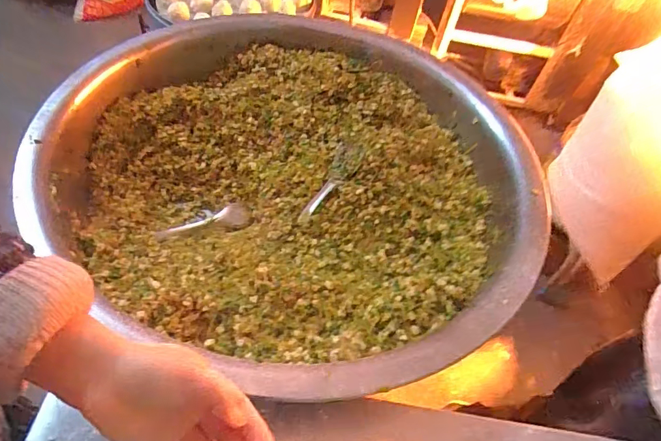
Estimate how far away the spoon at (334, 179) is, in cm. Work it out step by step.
Edges: (351, 143), (307, 220)
Real size parallel to the image plane ≈ 14.5 cm
Size in pixels = √((351 - 307)² + (220 - 143)²) = 89 px
Focal length ≈ 430 px
Depth = focal length · real size / size in pixels = 430 · 14.5 / 89 = 70.1 cm
